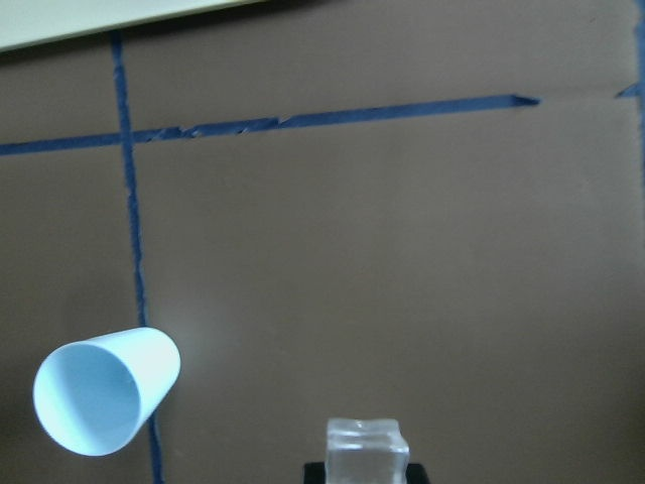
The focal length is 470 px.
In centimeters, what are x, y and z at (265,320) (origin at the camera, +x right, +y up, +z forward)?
(-4.7, -6.4, 37.3)

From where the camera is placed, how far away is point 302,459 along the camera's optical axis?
376mm

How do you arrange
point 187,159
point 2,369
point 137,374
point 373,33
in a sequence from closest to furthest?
point 137,374 < point 373,33 < point 187,159 < point 2,369

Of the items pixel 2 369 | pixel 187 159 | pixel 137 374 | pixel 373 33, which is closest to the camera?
pixel 137 374

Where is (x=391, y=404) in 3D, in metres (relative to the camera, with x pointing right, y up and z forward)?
(0.053, -0.128, 0.364)

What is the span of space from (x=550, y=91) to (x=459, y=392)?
0.766 ft

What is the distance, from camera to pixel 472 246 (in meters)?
0.350

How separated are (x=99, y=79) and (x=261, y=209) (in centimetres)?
17.1

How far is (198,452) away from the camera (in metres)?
0.386

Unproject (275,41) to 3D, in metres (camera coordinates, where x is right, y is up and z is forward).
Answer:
(-0.037, 0.153, 0.359)

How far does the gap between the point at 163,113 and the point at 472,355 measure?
12.09 inches

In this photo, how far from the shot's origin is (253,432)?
1.245 feet

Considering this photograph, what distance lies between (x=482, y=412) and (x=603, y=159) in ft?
0.679

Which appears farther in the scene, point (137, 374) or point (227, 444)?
point (227, 444)

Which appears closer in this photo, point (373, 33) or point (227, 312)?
point (373, 33)

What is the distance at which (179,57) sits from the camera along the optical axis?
369 mm

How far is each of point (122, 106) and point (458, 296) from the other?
1.005 ft

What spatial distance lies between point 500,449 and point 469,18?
1.060 feet

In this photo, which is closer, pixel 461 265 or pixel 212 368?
pixel 461 265

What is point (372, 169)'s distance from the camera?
1.167 ft

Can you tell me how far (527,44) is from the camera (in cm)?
33.6

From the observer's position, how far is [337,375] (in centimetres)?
36.8

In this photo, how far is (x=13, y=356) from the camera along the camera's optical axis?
0.405m
